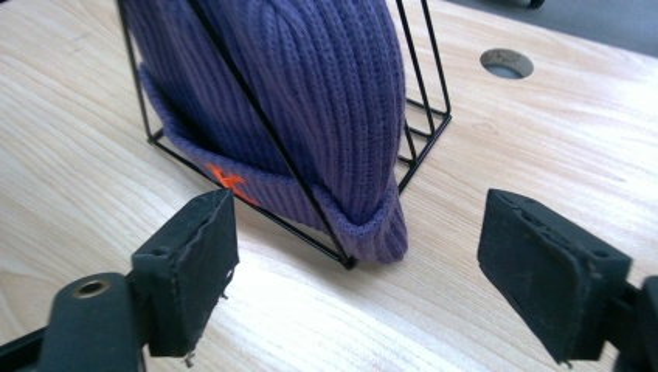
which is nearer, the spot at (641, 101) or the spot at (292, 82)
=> the spot at (292, 82)
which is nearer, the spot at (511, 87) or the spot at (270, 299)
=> the spot at (270, 299)
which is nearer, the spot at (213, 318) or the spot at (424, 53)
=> the spot at (213, 318)
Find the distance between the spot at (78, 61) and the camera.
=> 338 mm
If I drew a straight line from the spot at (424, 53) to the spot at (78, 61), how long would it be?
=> 349 mm
